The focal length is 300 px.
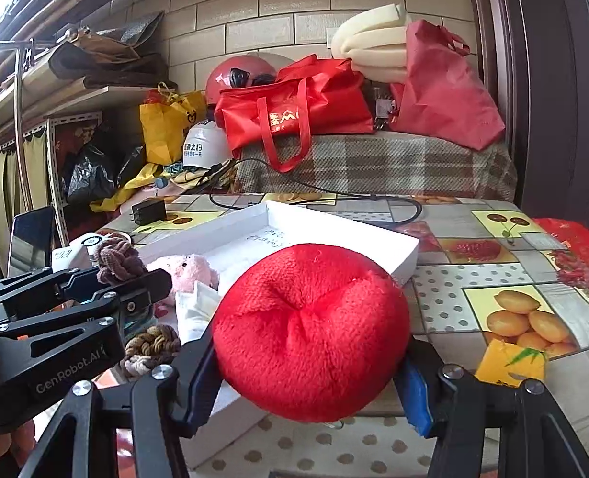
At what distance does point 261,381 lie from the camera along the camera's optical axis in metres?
0.08

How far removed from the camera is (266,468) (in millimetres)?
130

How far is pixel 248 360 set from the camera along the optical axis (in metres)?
0.08

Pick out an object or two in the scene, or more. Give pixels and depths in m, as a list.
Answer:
- red plush apple (311, 335): 0.080 m
- box (359, 234): 0.350 m
- fruit-print cloth (526, 296): 0.241 m

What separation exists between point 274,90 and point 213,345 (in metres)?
0.73

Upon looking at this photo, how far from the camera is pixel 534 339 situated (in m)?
0.19

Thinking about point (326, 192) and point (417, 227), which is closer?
point (417, 227)

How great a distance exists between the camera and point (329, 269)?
9.6cm

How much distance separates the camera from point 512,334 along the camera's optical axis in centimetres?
20.2

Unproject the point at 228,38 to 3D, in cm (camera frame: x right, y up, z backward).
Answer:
(-26.3, 76.6, -92.3)

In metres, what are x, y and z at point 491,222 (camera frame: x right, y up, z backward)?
(0.335, 0.028, -0.425)

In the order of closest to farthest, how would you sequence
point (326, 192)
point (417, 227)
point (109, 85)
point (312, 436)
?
1. point (312, 436)
2. point (417, 227)
3. point (326, 192)
4. point (109, 85)

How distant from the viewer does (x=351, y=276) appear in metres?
0.09

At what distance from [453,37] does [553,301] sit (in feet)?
2.85

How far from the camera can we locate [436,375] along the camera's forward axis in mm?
73

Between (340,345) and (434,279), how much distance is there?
267 mm

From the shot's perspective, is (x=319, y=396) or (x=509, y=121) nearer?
(x=319, y=396)

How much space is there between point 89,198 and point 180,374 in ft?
3.60
